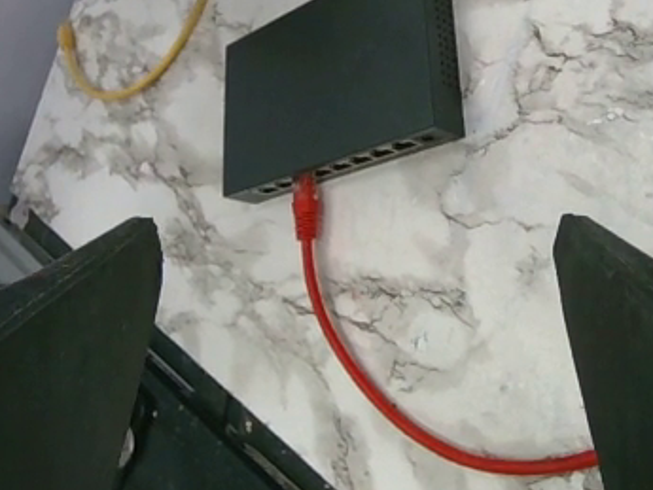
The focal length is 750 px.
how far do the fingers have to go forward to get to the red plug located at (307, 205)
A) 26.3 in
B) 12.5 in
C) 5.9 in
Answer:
C)
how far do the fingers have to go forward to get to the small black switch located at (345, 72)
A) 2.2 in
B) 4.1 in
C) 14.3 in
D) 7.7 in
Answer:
D)
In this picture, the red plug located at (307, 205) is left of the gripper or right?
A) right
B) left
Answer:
B)
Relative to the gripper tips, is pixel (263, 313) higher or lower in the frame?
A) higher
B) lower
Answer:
B)
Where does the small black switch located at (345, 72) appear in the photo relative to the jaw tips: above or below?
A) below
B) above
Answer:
B)
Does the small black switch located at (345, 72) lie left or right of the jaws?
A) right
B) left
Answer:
B)
